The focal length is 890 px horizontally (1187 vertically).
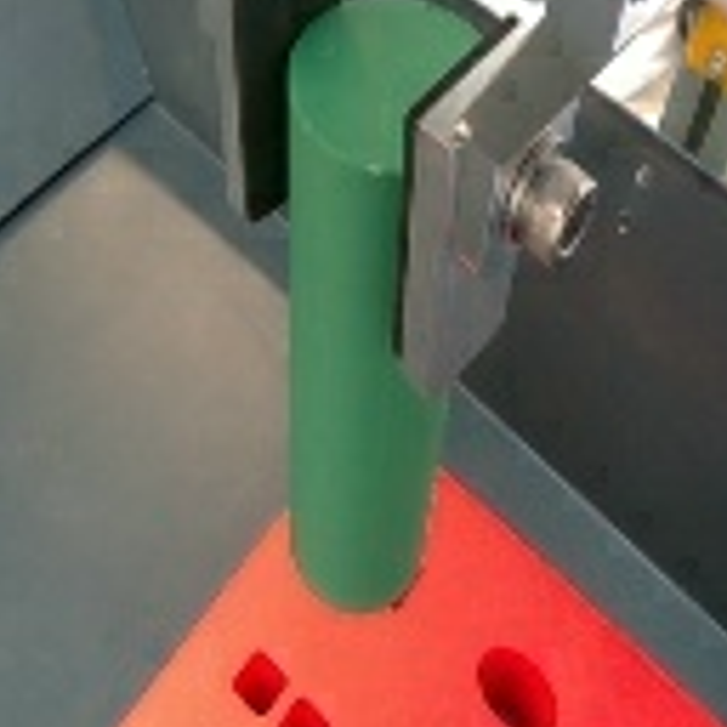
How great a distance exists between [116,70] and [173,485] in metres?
0.240

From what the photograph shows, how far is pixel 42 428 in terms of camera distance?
1.600 feet

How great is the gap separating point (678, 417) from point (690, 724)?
10.8 centimetres

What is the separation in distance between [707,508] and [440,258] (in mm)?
356

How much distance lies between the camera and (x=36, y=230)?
1.816ft

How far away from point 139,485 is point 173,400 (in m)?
0.045

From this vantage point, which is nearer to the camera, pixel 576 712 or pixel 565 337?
pixel 576 712

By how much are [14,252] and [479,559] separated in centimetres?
32.5

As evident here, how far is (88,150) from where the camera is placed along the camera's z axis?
1.928 feet

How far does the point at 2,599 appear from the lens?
440 millimetres

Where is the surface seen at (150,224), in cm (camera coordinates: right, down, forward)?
(-13.6, -6.6, 56.1)

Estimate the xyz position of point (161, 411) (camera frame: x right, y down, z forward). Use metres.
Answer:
(-0.115, 0.021, 0.499)

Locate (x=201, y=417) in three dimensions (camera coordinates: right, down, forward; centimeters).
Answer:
(-9.2, 2.3, 49.9)

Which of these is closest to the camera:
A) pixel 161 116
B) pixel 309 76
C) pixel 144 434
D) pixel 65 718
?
pixel 309 76

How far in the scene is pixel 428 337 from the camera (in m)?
0.136

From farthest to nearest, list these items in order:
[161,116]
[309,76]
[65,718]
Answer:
[161,116] > [65,718] > [309,76]

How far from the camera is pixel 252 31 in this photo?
0.135 m

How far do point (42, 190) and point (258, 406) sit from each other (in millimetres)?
192

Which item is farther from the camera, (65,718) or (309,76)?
(65,718)

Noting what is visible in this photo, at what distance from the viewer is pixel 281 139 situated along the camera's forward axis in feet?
0.499

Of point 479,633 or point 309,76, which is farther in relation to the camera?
point 479,633

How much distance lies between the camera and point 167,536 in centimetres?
46.3

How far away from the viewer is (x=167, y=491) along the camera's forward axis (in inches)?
18.70
